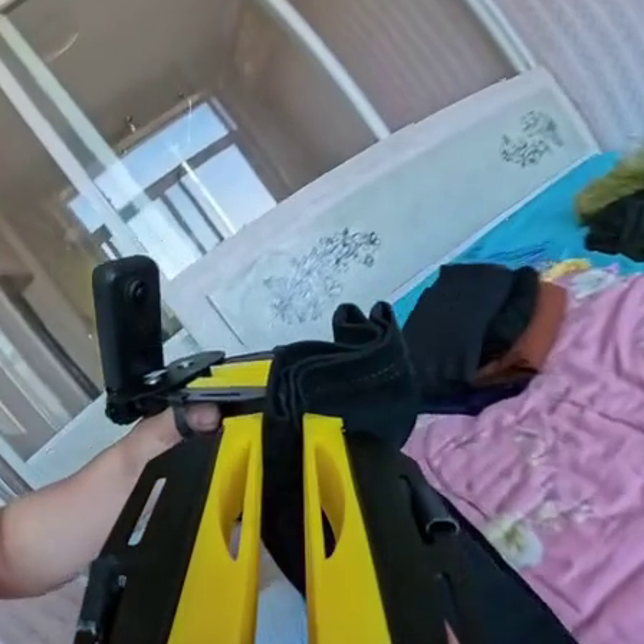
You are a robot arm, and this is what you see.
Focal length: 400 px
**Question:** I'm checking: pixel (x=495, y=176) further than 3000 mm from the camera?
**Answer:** No.

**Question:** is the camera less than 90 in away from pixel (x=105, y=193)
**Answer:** Yes.

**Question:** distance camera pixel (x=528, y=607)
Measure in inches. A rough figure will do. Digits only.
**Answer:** 11

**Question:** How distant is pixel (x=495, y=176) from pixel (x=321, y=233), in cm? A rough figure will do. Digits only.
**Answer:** 67

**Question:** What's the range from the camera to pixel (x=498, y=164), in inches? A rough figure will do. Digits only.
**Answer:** 53

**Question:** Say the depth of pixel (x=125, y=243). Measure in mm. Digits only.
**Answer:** 1127

